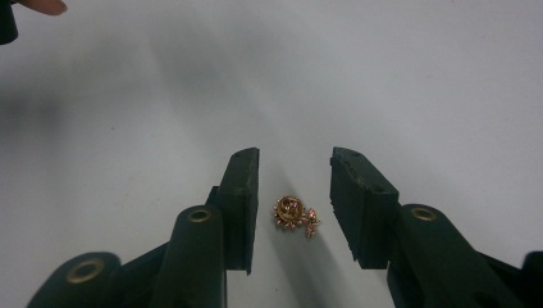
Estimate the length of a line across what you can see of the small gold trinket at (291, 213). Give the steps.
True size ≈ 2.1 cm
Edge pixels: (275, 208), (317, 222)
Size in the image = √((317 - 275)² + (222 - 208)²) = 44 px
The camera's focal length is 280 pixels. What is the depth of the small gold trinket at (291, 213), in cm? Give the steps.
Distance = focal length × true size / size in the image = 280 × 2.1 / 44 = 13.4 cm
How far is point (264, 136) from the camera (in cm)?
15.7
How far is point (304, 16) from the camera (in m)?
0.216
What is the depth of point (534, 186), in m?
0.129
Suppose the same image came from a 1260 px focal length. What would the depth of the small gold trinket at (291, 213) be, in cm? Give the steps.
Distance = focal length × true size / size in the image = 1260 × 2.1 / 44 = 60.1 cm
